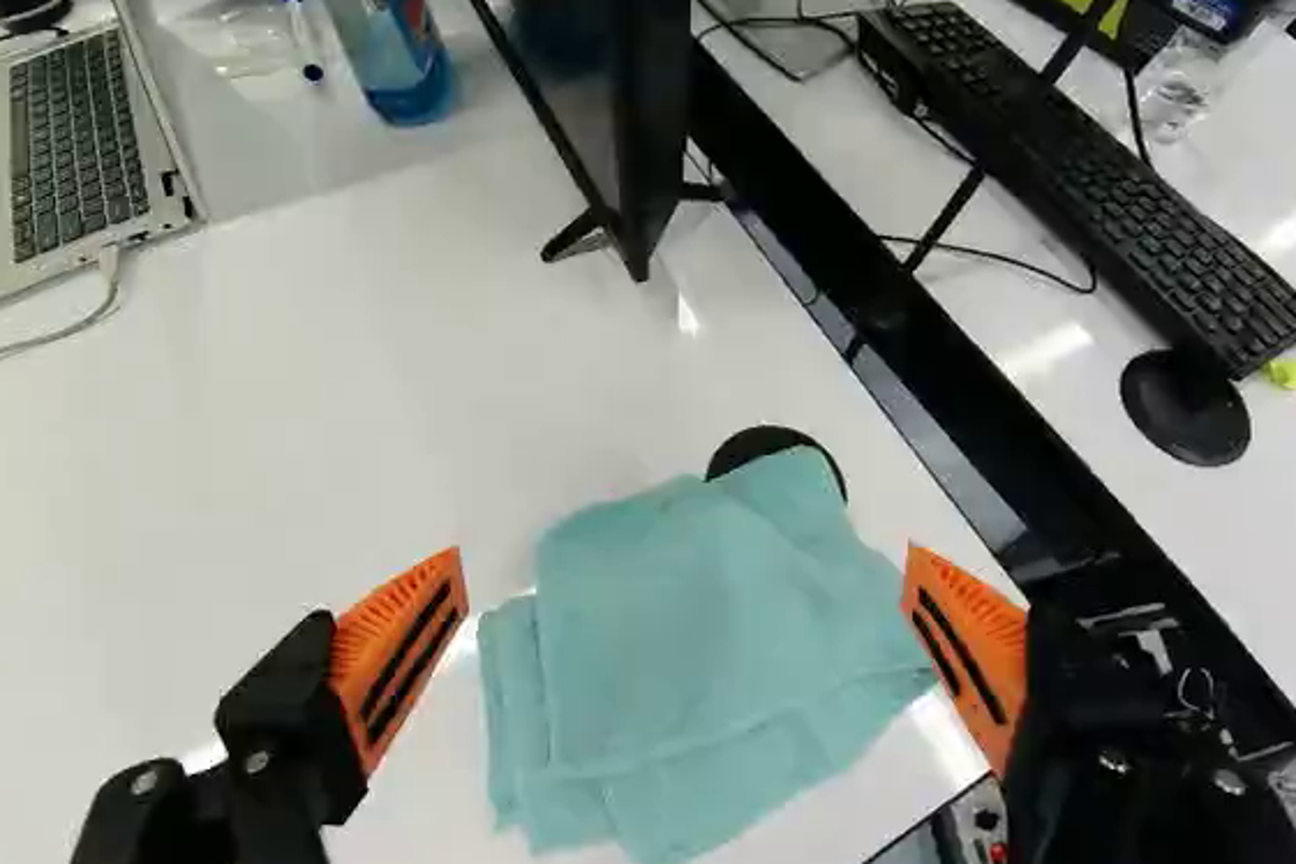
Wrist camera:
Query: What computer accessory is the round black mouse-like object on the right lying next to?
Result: A black keyboard
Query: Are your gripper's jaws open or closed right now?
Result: Open
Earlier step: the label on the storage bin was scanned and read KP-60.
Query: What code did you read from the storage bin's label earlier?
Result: KP-60
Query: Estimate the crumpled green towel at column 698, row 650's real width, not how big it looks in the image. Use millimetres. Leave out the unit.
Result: 234
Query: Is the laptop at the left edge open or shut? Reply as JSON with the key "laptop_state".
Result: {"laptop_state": "open"}
